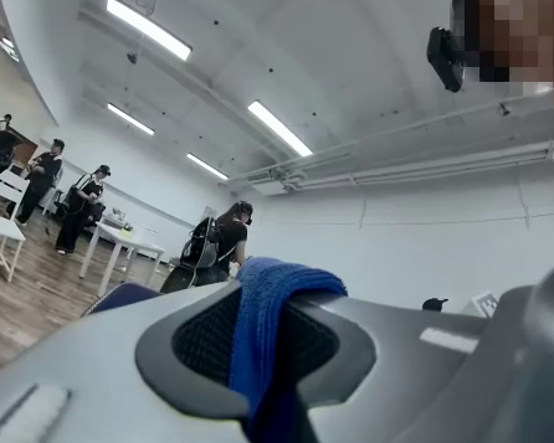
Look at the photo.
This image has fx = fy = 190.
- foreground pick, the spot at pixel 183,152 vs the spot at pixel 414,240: The spot at pixel 414,240
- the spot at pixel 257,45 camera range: 1.95 m
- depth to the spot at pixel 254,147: 4.15 m
